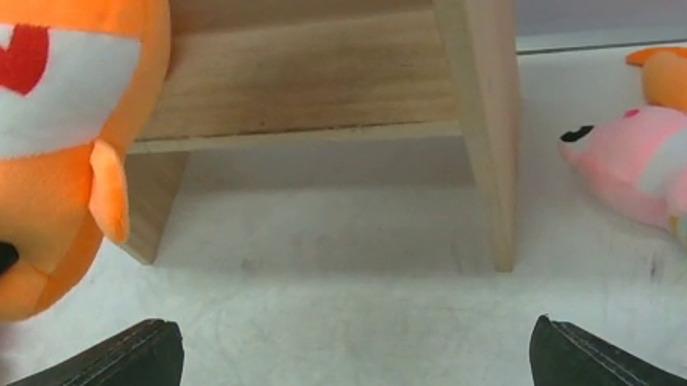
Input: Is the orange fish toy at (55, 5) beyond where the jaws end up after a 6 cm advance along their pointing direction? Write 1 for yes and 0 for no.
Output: 1
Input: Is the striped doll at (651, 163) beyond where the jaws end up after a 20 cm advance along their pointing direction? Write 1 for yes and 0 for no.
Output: 1
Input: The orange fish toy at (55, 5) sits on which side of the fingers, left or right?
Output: Should be left.
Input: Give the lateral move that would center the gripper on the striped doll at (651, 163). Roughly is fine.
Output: Roughly 23 cm to the right for the striped doll at (651, 163).
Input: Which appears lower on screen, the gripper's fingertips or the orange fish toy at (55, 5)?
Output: In the photo, the gripper's fingertips appear lower than the orange fish toy at (55, 5).
